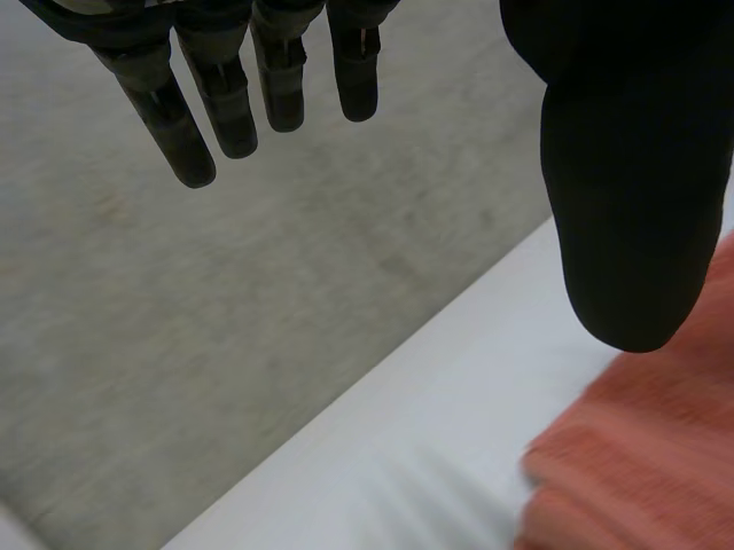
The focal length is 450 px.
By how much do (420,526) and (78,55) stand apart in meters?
0.687

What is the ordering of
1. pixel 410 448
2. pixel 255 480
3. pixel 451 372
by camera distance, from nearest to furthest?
pixel 410 448 < pixel 451 372 < pixel 255 480

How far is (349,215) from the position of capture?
69.2 cm

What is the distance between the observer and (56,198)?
579mm

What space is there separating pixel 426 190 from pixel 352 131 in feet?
0.491

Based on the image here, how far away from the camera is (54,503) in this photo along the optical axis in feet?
1.886

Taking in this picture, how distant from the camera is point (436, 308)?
73.0 centimetres

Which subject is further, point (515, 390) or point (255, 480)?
point (255, 480)

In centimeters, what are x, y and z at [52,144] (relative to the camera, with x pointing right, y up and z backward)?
(-41.0, 17.4, -57.8)

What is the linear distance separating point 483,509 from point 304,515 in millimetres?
211

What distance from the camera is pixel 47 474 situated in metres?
0.573

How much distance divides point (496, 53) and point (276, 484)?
75.7cm

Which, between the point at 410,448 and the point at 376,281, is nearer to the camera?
the point at 410,448

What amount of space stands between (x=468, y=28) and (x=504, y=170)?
9.74 inches

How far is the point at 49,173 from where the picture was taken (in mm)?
577

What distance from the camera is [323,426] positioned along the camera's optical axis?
0.612 meters

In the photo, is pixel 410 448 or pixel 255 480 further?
pixel 255 480

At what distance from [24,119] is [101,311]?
0.859 ft

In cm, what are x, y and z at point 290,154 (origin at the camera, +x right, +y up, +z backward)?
(-11.5, 18.6, -66.8)

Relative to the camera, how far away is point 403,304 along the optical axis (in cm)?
71.5

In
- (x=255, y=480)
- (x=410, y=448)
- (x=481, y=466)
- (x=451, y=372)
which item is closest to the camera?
(x=481, y=466)

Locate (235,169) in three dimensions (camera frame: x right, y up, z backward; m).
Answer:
(-0.190, 0.158, -0.644)

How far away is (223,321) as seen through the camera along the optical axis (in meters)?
0.636
